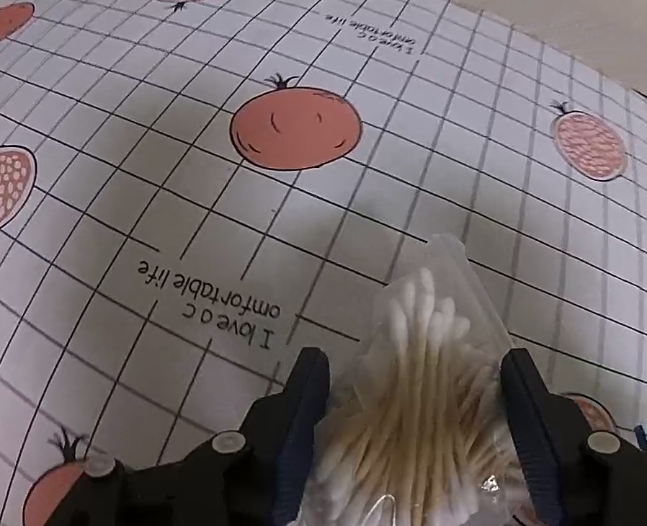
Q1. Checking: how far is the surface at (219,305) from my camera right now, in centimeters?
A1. 18.3 centimeters.

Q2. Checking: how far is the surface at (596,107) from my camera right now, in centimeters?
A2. 28.1 centimeters.

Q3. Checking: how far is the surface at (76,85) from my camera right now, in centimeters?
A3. 22.9 centimeters.

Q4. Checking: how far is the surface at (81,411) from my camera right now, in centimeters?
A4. 15.5 centimeters.

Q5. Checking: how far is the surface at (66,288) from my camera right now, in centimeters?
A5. 17.7 centimeters.

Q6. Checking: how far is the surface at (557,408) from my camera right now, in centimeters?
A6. 8.4 centimeters.

